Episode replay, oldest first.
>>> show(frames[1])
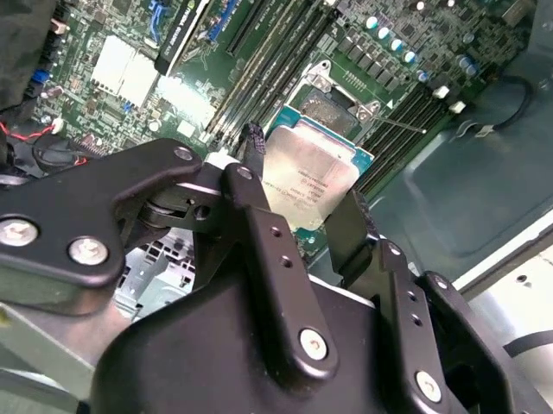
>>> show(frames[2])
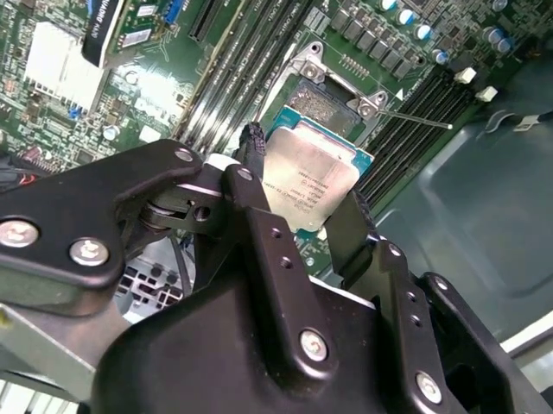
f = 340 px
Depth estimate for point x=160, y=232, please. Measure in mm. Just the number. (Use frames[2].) 103
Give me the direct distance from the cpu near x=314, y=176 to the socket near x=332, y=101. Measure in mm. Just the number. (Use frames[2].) 107
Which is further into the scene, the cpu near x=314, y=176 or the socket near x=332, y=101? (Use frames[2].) socket
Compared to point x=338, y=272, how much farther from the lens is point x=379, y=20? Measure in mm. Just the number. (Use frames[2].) 73
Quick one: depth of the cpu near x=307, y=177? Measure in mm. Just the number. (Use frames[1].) 151
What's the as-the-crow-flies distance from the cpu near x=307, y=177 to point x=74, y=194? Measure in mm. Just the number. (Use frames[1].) 97
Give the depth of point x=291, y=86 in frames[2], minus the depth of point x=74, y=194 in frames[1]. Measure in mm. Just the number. 161
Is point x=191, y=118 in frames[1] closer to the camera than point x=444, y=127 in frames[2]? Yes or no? No.
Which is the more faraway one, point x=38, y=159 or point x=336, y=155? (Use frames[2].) point x=38, y=159
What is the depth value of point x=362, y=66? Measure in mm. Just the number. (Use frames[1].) 276
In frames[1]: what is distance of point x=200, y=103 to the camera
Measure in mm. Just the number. 300
